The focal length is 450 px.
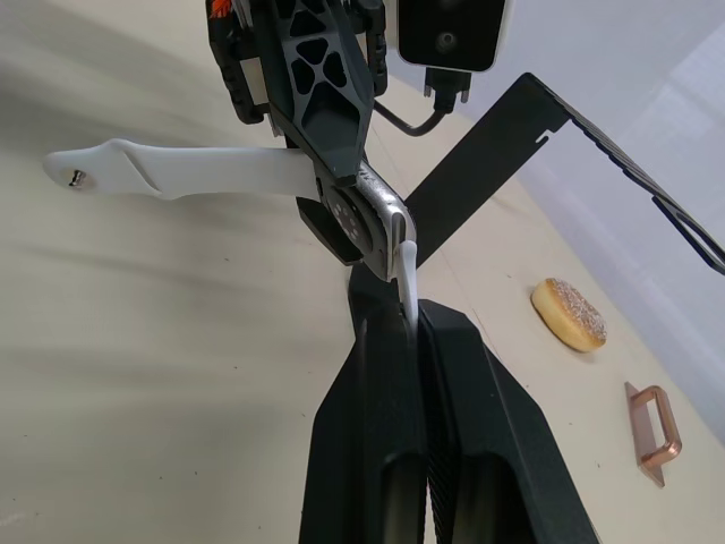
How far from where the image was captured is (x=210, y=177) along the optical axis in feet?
0.396

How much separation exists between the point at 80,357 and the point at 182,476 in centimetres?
6.1

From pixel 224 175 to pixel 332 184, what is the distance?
0.032 m

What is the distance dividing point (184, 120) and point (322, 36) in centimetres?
23.8

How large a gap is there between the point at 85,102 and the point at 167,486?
234mm

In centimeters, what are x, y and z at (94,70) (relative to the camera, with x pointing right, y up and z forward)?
(-17.9, 13.5, 29.4)

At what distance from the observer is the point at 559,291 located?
1.564 ft

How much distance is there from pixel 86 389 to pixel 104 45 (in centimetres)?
27.4

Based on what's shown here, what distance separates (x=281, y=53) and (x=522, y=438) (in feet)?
0.349

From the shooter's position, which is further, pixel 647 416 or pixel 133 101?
pixel 647 416

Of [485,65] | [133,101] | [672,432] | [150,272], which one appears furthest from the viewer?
[672,432]

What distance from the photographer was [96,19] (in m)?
0.338

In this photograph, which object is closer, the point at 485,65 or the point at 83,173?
the point at 83,173

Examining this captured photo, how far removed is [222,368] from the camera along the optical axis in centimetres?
20.4

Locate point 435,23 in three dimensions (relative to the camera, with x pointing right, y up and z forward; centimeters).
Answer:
(2.8, 9.2, 16.3)

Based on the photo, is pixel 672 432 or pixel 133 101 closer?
pixel 133 101

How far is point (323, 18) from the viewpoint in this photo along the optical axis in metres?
0.116

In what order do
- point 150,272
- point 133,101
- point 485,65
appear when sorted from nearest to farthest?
point 485,65 → point 150,272 → point 133,101

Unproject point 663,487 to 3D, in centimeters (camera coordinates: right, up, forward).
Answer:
(26.9, -19.3, 38.6)

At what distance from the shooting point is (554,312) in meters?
0.463

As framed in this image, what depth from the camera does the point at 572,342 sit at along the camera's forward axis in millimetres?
459

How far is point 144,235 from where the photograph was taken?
0.228 metres

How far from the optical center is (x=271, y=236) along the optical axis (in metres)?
0.289
